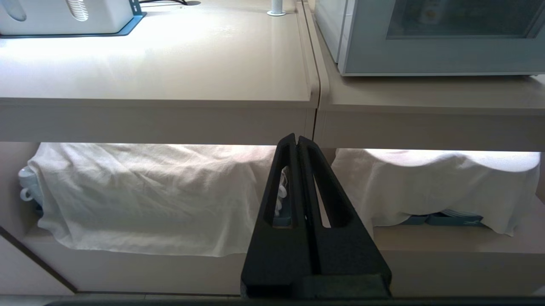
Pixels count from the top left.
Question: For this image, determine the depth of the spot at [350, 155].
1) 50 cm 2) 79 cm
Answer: 2

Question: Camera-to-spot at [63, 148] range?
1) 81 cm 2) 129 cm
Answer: 1

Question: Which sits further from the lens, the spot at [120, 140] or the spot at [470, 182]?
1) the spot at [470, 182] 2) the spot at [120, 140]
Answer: 1

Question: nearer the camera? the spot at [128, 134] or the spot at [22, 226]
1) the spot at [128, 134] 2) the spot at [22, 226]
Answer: 1

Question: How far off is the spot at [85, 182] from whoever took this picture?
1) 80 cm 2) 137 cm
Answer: 1

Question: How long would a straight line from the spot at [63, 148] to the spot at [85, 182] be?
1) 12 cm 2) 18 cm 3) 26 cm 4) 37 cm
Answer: 1

